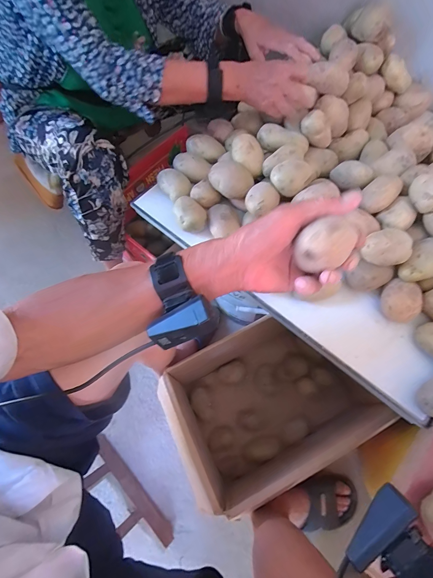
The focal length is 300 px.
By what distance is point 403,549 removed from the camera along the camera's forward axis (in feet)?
0.766

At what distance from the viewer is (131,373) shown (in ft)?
2.715

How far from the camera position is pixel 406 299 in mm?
422

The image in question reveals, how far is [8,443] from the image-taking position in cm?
35.7

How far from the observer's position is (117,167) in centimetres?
56.2

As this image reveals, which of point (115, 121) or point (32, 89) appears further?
point (115, 121)

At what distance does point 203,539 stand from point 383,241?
74.6 centimetres

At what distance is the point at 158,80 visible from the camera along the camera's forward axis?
0.478 metres

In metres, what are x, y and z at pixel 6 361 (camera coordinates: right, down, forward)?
(-0.202, 0.070, 0.285)

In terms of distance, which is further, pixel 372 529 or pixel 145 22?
pixel 145 22

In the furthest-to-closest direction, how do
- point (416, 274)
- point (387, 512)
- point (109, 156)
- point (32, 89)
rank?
point (32, 89) → point (109, 156) → point (416, 274) → point (387, 512)

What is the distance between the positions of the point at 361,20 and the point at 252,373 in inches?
31.47

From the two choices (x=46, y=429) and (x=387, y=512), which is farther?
(x=46, y=429)

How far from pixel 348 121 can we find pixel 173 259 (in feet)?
1.592

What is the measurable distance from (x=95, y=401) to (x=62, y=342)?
13.8cm

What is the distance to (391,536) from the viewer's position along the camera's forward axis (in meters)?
0.243

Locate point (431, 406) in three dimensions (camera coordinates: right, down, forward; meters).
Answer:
(0.272, 0.148, 0.375)

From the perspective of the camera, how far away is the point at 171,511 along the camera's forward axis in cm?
70.1

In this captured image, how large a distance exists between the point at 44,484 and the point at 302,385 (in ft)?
1.922

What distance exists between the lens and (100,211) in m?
0.591

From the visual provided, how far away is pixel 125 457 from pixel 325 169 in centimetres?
79.1

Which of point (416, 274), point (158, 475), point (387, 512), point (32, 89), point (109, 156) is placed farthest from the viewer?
point (158, 475)

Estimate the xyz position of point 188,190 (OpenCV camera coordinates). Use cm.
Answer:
(-5.0, -17.8, 53.5)
